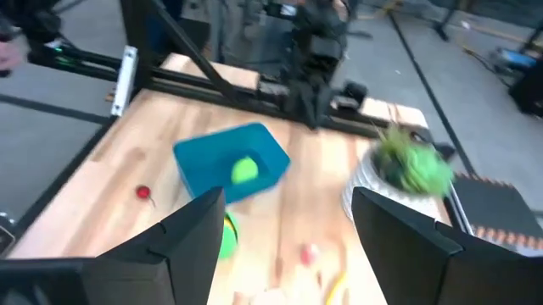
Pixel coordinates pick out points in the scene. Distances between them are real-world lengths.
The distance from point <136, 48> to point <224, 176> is 0.34 m.
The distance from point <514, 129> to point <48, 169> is 3.46 m.
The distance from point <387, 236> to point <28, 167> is 1.81 m.
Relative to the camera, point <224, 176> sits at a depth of 0.53 m.
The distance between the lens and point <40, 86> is 1.80 m.
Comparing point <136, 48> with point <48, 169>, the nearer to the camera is point <136, 48>.
